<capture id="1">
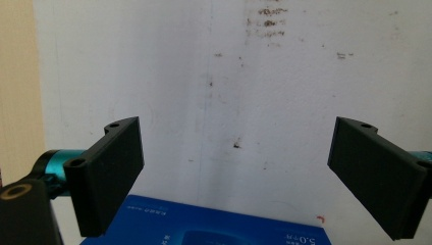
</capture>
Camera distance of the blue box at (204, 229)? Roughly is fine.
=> about 23 cm
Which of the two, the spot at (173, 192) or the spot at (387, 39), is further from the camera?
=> the spot at (173, 192)
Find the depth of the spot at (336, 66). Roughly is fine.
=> about 23 cm
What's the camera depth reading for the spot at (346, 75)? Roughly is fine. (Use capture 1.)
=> about 23 cm
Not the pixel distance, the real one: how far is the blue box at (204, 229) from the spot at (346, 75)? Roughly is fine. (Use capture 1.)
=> about 22 cm
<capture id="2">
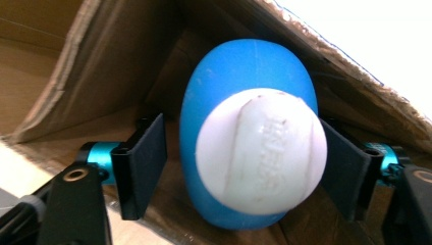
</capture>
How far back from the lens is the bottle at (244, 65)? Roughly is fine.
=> about 9 cm
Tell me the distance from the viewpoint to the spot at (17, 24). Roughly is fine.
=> about 16 cm
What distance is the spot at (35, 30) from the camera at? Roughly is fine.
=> about 18 cm
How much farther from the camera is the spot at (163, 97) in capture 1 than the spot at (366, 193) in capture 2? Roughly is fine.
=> 18 cm
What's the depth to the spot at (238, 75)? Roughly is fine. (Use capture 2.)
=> about 8 cm
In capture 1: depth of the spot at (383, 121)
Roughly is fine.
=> about 23 cm
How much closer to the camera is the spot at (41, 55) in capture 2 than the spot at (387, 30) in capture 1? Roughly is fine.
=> 4 cm
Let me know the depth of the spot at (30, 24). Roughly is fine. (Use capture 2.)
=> about 17 cm
